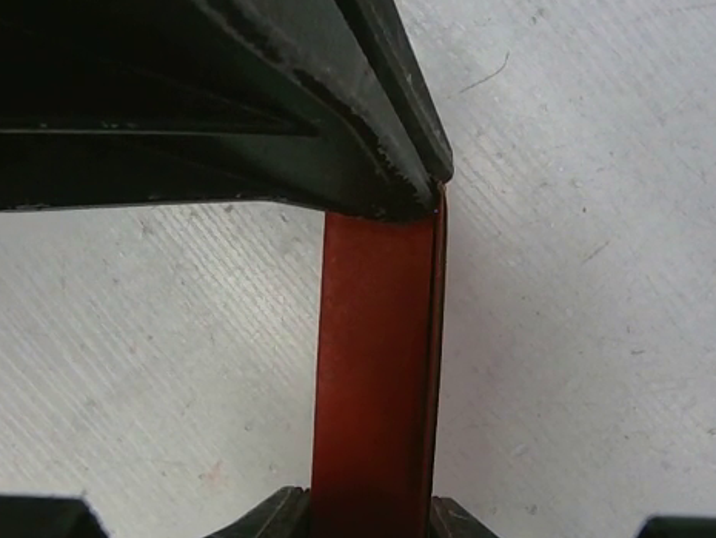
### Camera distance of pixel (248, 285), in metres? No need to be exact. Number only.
0.20

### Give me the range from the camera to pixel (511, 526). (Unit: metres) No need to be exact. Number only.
0.20

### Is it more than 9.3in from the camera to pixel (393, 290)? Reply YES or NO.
NO

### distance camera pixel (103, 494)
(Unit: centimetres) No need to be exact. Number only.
22

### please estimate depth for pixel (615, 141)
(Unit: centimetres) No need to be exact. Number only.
19

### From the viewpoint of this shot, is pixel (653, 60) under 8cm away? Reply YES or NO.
NO

